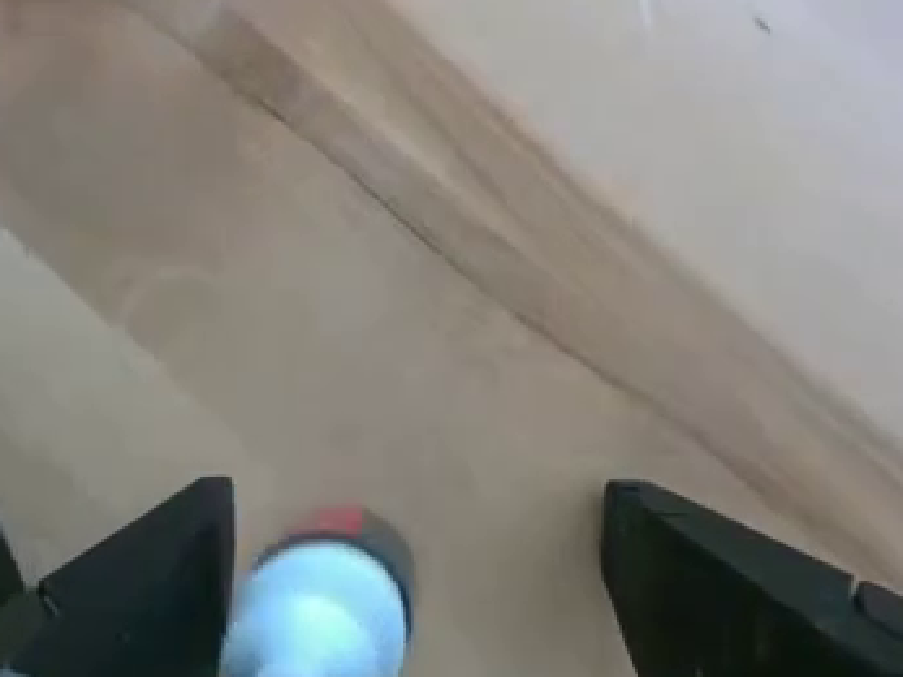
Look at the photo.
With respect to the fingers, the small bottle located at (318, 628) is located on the left.
